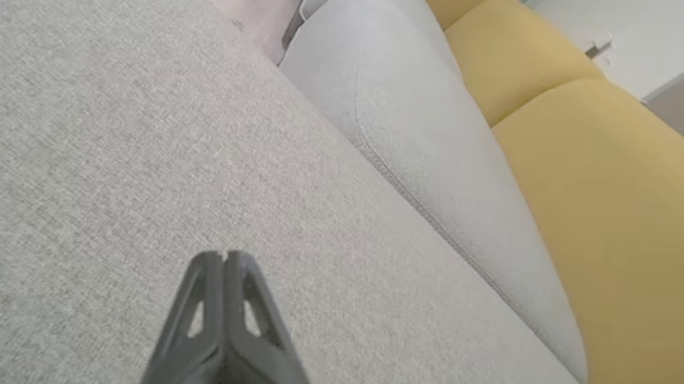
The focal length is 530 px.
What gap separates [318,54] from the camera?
105.8 centimetres

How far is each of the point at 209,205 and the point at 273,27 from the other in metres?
1.77

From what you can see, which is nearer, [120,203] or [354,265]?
[120,203]

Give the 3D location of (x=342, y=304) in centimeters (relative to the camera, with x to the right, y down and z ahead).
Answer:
(0.0, 5.3, 25.5)

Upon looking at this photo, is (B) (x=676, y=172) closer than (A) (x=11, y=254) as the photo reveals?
No

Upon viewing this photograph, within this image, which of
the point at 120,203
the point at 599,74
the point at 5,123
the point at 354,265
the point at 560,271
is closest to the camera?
the point at 5,123

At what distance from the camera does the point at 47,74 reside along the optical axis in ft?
0.60

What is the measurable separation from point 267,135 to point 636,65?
2230 millimetres

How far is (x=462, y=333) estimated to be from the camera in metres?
0.35

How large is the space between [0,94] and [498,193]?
2.704 ft

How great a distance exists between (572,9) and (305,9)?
169.9 cm

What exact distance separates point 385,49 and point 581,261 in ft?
1.80

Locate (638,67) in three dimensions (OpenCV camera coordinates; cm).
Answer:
(104.3, -44.1, 218.2)

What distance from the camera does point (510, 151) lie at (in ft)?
5.27

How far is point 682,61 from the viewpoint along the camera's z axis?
2.03 m

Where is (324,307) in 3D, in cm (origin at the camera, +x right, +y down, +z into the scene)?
(-0.8, 5.2, 23.9)

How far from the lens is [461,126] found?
103.1 cm

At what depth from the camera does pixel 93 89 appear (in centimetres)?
20.0

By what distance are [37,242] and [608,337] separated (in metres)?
0.98

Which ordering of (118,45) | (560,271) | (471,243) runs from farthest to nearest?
1. (560,271)
2. (471,243)
3. (118,45)

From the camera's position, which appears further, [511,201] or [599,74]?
[599,74]

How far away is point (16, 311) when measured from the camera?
0.12 metres

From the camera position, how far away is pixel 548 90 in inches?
68.78
